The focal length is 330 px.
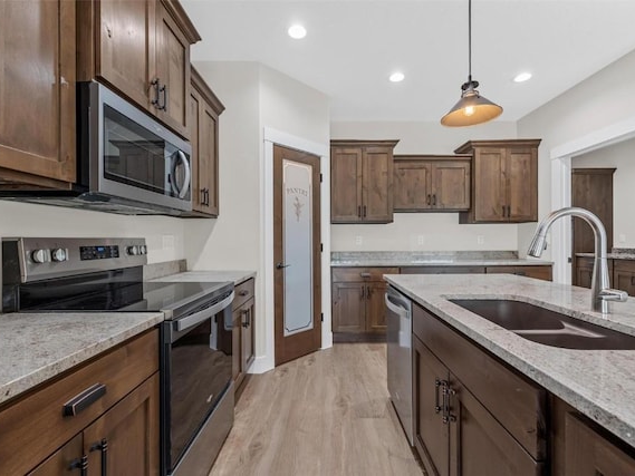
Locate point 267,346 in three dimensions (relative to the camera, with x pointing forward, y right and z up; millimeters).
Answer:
(3029, -454, -985)

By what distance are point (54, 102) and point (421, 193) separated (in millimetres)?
3828

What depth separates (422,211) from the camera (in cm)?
426

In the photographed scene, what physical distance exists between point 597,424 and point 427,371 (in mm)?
1002

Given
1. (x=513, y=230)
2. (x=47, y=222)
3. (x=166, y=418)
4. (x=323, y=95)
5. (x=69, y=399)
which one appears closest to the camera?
(x=69, y=399)

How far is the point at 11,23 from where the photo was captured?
0.92m

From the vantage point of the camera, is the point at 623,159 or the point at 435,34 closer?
the point at 435,34

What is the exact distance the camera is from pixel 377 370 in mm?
3029

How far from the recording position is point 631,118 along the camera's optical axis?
280 cm

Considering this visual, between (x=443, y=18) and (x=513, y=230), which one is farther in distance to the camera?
(x=513, y=230)

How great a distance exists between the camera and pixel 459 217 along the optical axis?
450 centimetres

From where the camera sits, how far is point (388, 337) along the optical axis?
2290 mm

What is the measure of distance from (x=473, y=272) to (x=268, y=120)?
2854 millimetres

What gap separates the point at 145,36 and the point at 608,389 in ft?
6.48

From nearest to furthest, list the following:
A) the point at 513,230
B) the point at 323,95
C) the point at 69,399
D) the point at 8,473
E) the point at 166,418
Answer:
the point at 8,473 < the point at 69,399 < the point at 166,418 < the point at 323,95 < the point at 513,230

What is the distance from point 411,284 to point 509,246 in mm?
3306

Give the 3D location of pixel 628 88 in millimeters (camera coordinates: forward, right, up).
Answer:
(2851, 2741, 1316)

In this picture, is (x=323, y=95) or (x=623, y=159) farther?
(x=623, y=159)

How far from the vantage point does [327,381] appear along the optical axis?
2788mm

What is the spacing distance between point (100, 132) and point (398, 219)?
150 inches

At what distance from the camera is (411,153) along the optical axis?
4.55 metres

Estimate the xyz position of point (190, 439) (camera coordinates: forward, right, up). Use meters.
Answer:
(1.44, -0.54, -0.87)

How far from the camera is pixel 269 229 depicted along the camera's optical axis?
3058mm
